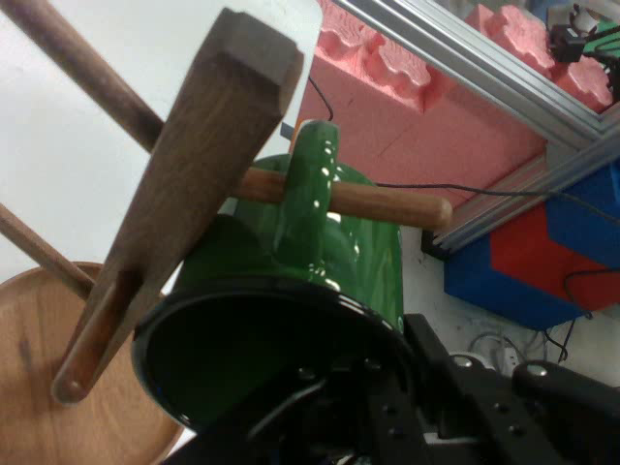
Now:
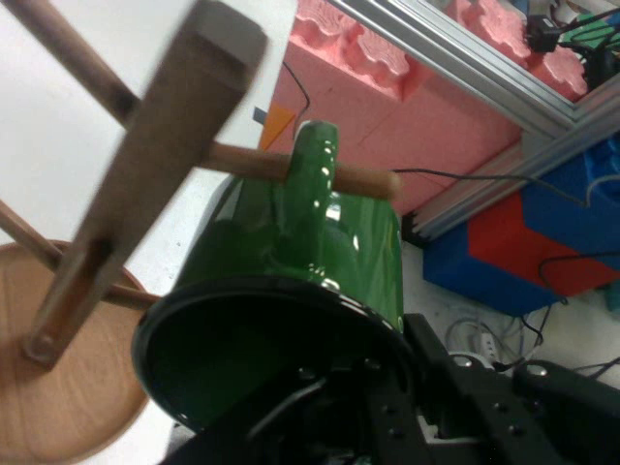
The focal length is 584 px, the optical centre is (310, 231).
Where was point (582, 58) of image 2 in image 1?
[606, 68]
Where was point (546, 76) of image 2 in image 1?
[571, 86]
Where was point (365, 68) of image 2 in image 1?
[386, 79]
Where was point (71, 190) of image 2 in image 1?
[103, 209]
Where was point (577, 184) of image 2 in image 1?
[604, 196]
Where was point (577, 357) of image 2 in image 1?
[602, 371]
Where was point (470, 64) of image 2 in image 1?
[494, 75]
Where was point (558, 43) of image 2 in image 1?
[582, 53]
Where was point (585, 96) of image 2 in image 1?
[610, 107]
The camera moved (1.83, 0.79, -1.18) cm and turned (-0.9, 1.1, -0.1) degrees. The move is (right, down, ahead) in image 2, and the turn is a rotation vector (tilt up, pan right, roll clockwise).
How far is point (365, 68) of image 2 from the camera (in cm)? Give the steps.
Match in image 1: (386, 79)
Lens distortion: small
With the camera's turn undone = (386, 79) rotated by (0.9, -1.1, 0.1) degrees = (375, 70)
Parallax in x = 375 - 365 = 10 px
Pixels from centre = 375 - 310 = 65 px
Depth = (focal length × move right - pixels from centre × move ahead) / parallax = (584 × 1.83 - 65 × (-1.18)) / 10 = (1068.72 - (-76.7)) / 10 = 1145.42 / 10 = 114.5 cm
